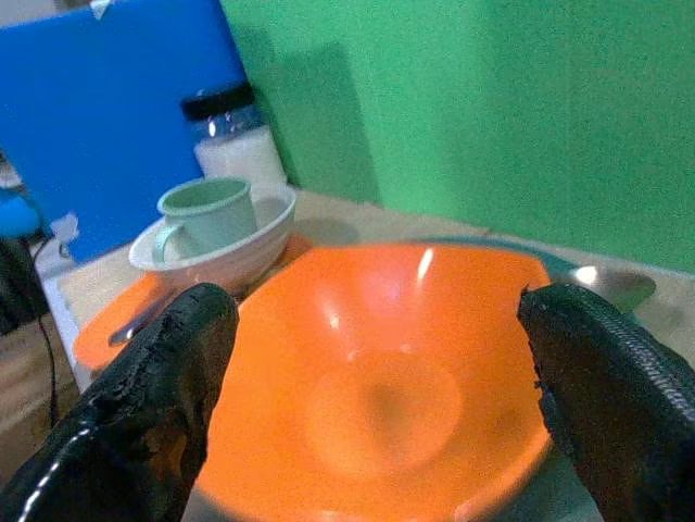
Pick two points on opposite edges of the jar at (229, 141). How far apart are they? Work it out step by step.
Physical size ≈ 9.7 cm
Edges: (195, 153), (269, 128)
Apparent size = √((269 - 195)² + (153 - 128)²) = 78 px
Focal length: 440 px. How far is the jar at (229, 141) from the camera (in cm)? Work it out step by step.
Distance from the camera = focal length × physical size / apparent size = 440 × 9.7 / 78 = 54.7 cm
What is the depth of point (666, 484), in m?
0.059
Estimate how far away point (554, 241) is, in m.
0.317
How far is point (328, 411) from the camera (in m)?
0.239
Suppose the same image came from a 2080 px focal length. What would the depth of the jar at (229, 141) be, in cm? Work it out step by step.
Distance from the camera = focal length × physical size / apparent size = 2080 × 9.7 / 78 = 258.7 cm
